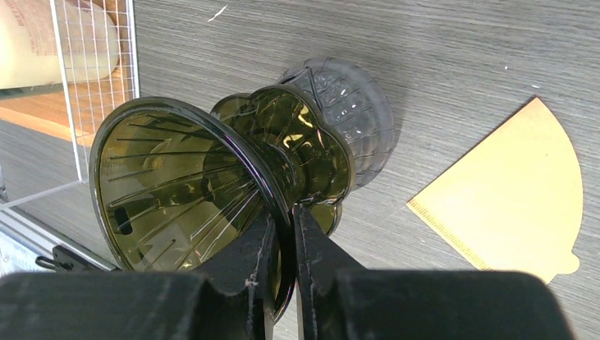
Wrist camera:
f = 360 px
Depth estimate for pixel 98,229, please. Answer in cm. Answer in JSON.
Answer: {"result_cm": 51.1}
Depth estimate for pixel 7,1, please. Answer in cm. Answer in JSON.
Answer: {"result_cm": 27.5}
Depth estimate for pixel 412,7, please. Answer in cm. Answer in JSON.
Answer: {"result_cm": 24.9}
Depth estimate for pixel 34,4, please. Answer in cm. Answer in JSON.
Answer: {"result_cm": 29.2}
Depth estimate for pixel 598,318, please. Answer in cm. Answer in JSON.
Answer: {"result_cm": 26.0}
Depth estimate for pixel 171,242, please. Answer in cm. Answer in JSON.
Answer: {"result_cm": 18.5}
